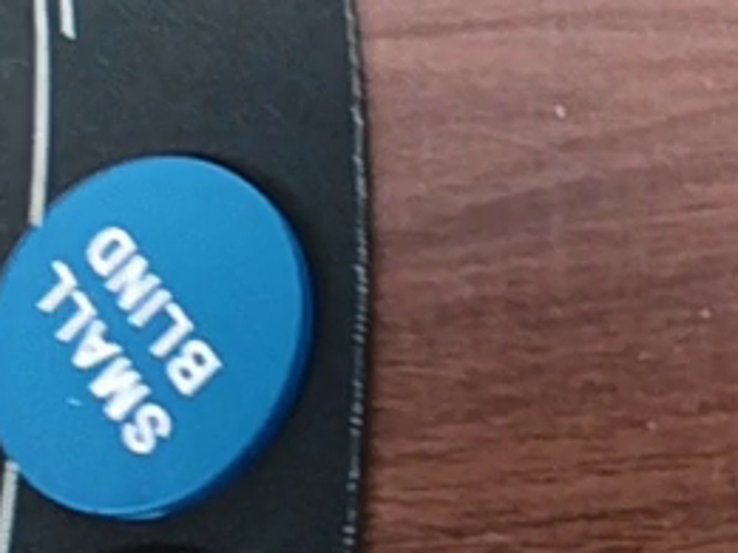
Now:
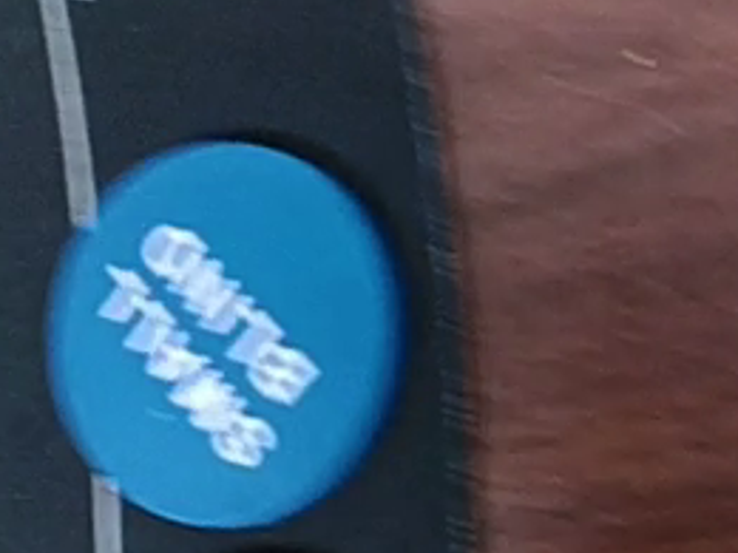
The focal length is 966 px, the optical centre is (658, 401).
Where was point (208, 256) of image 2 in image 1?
[135, 253]
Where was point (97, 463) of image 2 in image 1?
[7, 449]
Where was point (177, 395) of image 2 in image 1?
[91, 383]
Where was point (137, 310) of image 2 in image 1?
[72, 302]
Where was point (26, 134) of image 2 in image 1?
out of view
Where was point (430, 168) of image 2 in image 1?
[356, 194]
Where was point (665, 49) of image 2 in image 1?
[583, 103]
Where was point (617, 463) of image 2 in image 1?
[509, 482]
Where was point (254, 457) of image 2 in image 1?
[153, 446]
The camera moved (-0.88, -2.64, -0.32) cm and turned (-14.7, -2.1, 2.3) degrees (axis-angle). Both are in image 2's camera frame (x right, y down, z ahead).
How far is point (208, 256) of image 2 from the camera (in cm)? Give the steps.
Match in image 1: (135, 253)
Lens distortion: too large to triangulate
Depth by eye ≈ 10.9 cm
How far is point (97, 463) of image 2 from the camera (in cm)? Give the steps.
Match in image 1: (7, 449)
Lens distortion: too large to triangulate
Depth by eye ≈ 11.1 cm
